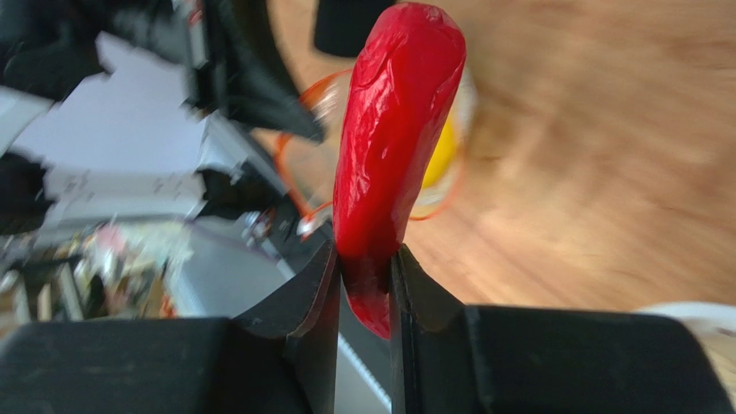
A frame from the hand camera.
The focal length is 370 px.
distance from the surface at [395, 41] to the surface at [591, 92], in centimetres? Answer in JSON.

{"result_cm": 34.4}

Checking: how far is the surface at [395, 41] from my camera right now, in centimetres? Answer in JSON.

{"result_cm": 8.6}

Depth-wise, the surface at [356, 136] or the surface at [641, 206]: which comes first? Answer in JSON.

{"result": "surface at [356, 136]"}

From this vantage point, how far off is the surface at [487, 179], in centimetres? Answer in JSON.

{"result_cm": 42.4}

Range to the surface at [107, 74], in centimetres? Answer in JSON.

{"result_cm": 30.4}

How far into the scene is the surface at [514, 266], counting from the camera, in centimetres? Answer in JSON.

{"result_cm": 40.6}

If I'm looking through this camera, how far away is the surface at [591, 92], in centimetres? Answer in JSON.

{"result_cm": 35.0}

